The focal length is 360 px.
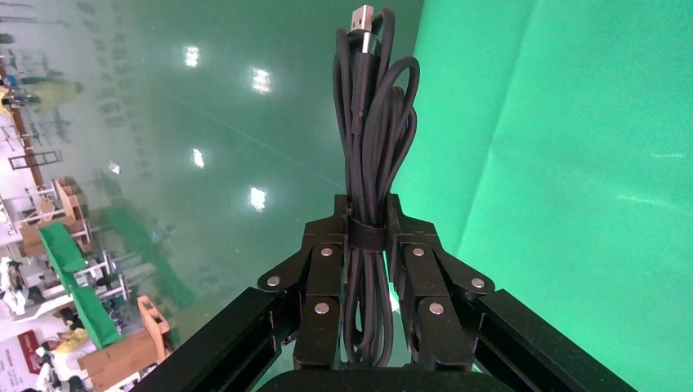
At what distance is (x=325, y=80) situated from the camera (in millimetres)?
486

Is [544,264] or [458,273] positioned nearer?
[458,273]

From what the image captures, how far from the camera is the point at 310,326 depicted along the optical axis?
0.293ft

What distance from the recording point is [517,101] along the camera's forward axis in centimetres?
34.3

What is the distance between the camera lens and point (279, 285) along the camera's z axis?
0.107m

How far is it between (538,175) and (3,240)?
215.37 inches

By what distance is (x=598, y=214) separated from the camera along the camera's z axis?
33.0 cm

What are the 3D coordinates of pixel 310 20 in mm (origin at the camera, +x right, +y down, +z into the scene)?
(-48, -238, 469)

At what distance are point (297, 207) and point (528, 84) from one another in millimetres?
408

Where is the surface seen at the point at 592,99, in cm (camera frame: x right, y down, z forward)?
(21.2, -8.8, 30.5)

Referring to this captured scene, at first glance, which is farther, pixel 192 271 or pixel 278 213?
pixel 192 271

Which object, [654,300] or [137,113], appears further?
[137,113]

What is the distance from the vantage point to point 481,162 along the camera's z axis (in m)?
0.386

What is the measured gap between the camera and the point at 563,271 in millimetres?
367

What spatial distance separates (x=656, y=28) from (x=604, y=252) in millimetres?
194

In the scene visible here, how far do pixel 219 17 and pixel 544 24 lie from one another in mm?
504

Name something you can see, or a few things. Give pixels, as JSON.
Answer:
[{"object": "data cable", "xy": [373, 123]}]

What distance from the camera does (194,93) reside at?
72.7cm
